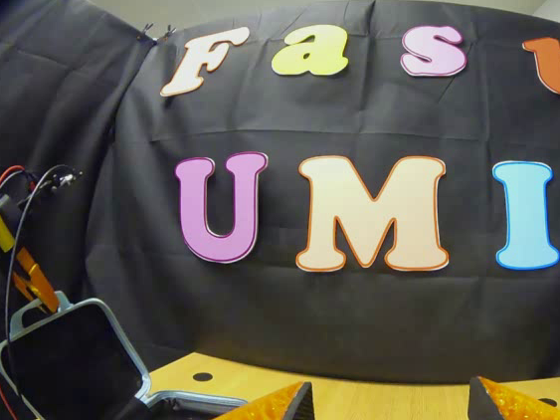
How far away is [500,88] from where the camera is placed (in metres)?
0.684

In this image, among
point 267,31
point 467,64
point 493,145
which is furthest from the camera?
point 267,31

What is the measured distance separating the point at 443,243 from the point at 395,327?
0.252 m

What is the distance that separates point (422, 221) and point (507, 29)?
85.8cm

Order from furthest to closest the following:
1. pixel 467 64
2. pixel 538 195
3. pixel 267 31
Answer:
1. pixel 267 31
2. pixel 467 64
3. pixel 538 195

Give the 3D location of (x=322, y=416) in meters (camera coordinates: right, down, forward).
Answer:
(0.050, 0.479, 0.527)

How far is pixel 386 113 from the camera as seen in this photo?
2.542 feet

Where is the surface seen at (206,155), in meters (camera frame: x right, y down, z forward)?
(-0.222, -0.177, 0.899)

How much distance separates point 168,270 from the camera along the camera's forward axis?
88.7 centimetres

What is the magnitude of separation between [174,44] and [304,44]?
619 millimetres

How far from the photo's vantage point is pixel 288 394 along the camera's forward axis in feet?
0.418

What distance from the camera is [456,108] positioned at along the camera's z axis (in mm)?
721

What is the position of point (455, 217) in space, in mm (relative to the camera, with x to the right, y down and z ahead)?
(397, 13, 644)

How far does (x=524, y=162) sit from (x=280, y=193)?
0.628 metres

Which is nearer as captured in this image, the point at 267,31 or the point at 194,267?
the point at 194,267

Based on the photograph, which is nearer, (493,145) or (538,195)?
(538,195)

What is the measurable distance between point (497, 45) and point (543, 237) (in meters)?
0.722

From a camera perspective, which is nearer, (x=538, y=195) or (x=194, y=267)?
(x=538, y=195)

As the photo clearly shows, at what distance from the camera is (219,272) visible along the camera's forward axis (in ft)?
2.676

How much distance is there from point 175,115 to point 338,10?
68.2 cm

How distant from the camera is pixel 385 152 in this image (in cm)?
74.8

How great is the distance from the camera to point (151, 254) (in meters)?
0.922

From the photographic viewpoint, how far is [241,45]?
1002 mm
